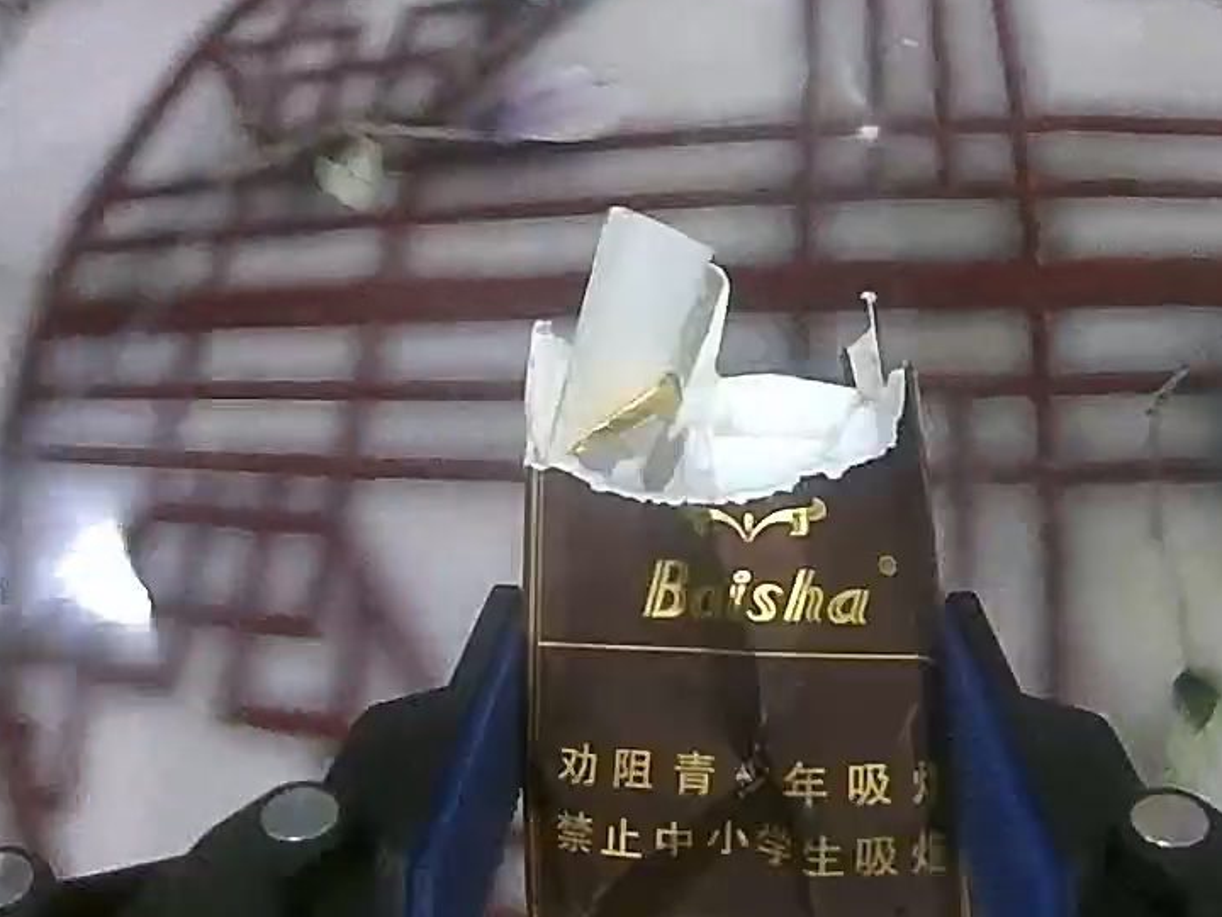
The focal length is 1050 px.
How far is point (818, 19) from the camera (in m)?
0.23
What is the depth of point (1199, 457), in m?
0.17
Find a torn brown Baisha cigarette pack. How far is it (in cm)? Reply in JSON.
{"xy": [742, 839], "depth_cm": 9.4}
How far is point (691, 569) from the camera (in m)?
0.11
